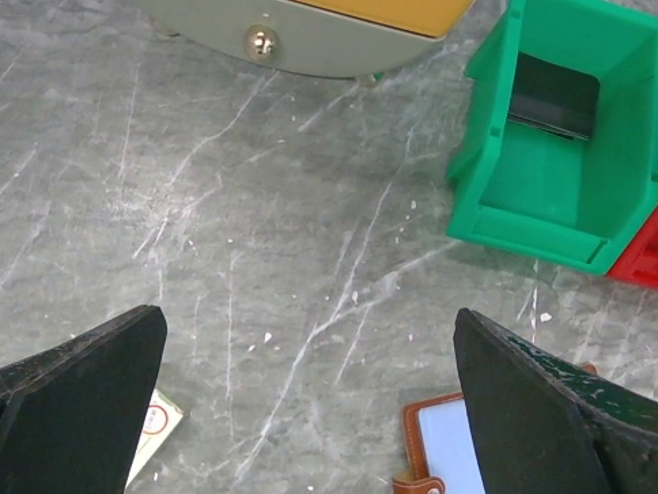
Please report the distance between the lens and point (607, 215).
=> about 37.7 cm
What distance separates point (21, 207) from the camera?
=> about 35.9 cm
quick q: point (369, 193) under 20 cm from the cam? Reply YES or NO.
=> NO
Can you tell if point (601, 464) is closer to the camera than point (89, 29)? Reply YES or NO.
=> YES
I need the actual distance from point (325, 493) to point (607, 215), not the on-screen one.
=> about 27.4 cm
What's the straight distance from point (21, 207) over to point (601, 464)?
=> about 38.1 cm
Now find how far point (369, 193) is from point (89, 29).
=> about 24.2 cm
